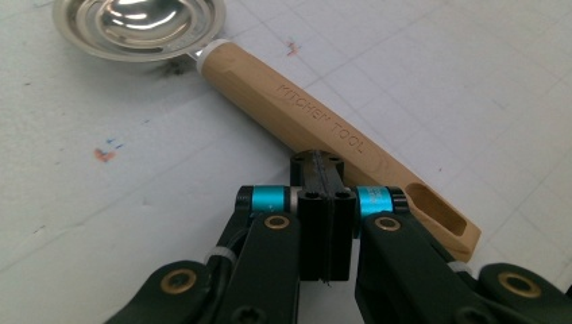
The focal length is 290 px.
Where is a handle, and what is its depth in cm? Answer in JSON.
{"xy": [324, 124], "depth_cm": 10.0}
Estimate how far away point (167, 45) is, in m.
0.14
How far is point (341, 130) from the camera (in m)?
0.10
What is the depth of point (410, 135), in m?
0.13
